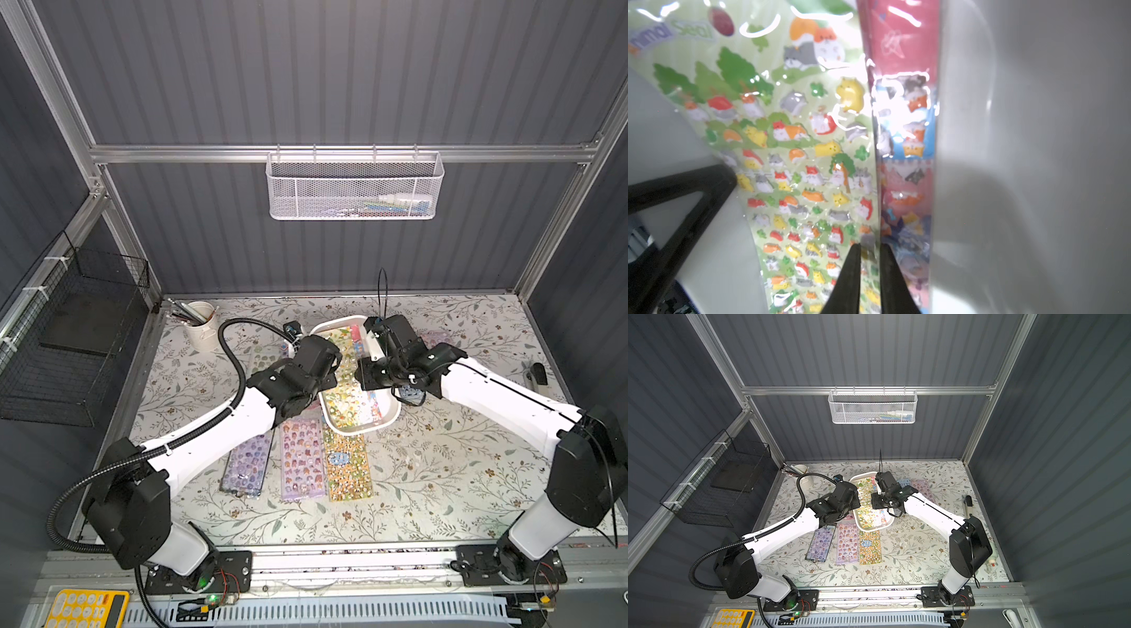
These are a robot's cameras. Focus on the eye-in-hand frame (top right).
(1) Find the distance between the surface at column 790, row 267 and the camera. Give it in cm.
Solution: The z-distance from the camera to the surface at column 790, row 267 is 13 cm.
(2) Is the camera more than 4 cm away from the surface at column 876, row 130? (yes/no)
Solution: Yes
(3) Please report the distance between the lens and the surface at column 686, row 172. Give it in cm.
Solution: The surface at column 686, row 172 appears at a camera distance of 9 cm.
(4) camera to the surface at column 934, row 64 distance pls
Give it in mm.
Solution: The estimated depth of the surface at column 934, row 64 from the camera is 61 mm.
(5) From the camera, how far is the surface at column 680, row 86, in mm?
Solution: Measured from the camera, the surface at column 680, row 86 is 81 mm away.
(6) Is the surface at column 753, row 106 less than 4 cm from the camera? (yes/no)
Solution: No
